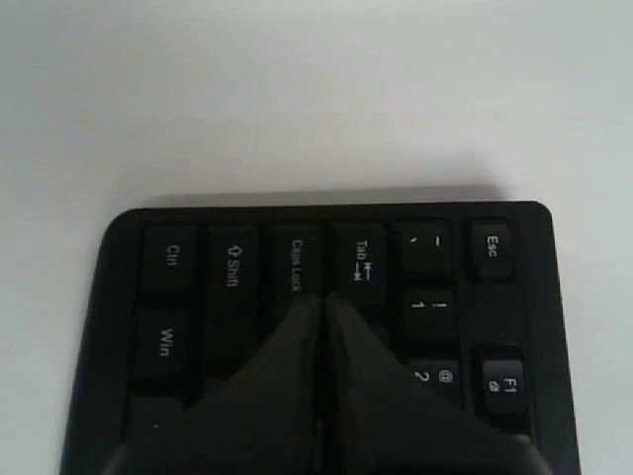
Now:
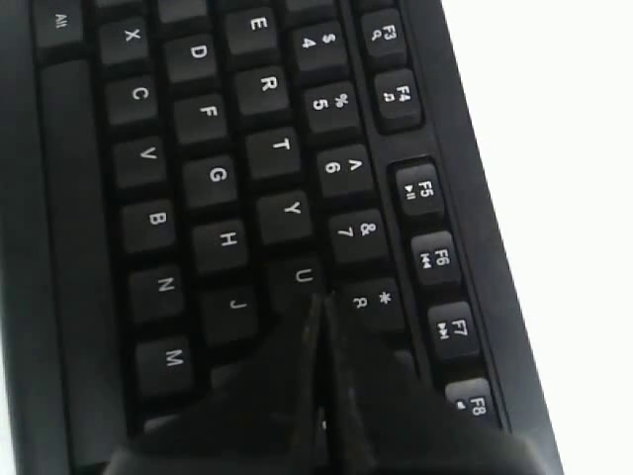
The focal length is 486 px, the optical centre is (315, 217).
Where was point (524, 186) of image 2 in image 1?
out of view
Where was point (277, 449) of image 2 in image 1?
on the gripper
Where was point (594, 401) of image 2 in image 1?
out of view
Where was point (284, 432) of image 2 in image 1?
on the gripper
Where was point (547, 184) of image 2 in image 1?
out of view
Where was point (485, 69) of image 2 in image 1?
out of view
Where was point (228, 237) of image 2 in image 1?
out of view
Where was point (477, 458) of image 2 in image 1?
on the gripper
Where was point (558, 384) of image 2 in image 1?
out of view
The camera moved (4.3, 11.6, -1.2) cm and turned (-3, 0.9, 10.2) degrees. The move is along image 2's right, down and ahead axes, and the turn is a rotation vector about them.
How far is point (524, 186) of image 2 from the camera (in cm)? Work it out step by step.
Match in image 1: out of view, so can't triangulate
Estimated depth ≈ 15.3 cm
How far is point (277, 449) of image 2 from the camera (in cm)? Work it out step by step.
Match in image 1: it moves with the camera, so can't triangulate
Estimated depth ≈ 5.3 cm
